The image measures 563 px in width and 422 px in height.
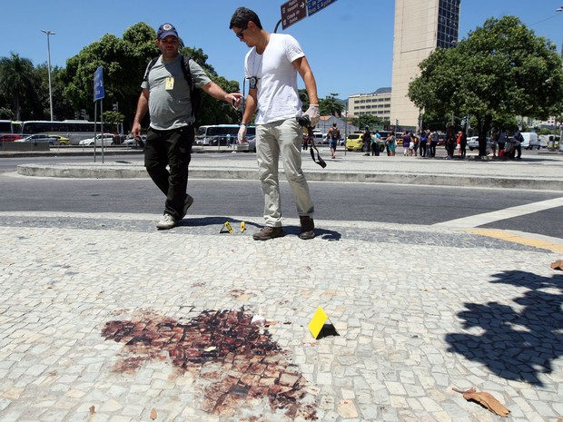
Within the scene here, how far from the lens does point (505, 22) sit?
20.9m

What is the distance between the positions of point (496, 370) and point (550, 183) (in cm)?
844

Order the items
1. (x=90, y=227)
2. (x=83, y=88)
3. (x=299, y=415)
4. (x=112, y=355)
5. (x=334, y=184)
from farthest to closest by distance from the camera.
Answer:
(x=83, y=88) → (x=334, y=184) → (x=90, y=227) → (x=112, y=355) → (x=299, y=415)

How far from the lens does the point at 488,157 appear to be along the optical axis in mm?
24500

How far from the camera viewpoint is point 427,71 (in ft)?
79.3

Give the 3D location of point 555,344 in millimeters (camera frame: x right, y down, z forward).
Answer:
(1272, 620, 2111)

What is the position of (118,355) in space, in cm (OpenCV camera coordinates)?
(-72, 64, 201)

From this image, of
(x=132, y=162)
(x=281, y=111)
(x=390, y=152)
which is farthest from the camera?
(x=390, y=152)

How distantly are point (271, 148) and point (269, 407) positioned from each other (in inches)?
106

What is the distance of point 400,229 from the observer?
457 cm

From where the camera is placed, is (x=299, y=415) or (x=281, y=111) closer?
(x=299, y=415)

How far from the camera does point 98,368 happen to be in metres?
1.91

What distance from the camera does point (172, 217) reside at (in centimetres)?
457

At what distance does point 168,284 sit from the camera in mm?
2891

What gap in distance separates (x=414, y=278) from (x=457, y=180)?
725 cm

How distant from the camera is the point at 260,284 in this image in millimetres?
2885

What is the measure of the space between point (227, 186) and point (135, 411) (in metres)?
7.57

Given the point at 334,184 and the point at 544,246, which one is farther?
the point at 334,184

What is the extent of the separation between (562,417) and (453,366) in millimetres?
428

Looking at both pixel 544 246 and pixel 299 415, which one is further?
pixel 544 246

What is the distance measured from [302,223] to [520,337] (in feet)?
7.13

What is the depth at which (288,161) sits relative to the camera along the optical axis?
153 inches

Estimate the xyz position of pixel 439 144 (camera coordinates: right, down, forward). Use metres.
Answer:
(19.15, -8.01, 54.91)
